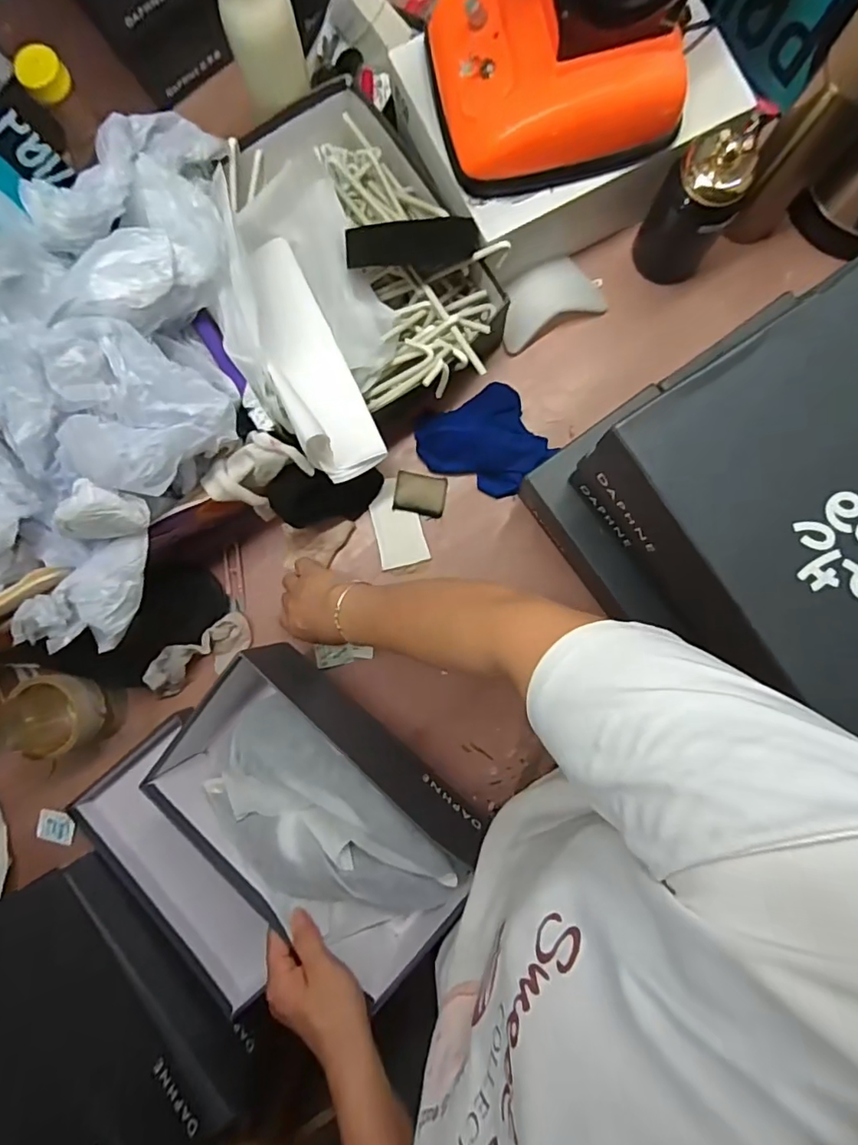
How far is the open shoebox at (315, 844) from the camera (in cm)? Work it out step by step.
Edge pixels: (199, 705), (444, 931)
Real size ≈ 32.8 cm
Size in the image = √((444 − 199)² + (931 − 705)²) = 333 px
Focal length ≈ 540 px
Depth = focal length × real size ÷ size in the image = 540 × 32.8 ÷ 333 = 53.2 cm
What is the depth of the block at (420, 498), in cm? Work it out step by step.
Edge pixels: (394, 490), (446, 498)
Real size ≈ 6.2 cm
Size in the image = √((446 − 394)² + (498 − 490)²) = 53 px
Depth = focal length × real size ÷ size in the image = 540 × 6.2 ÷ 53 = 63.2 cm
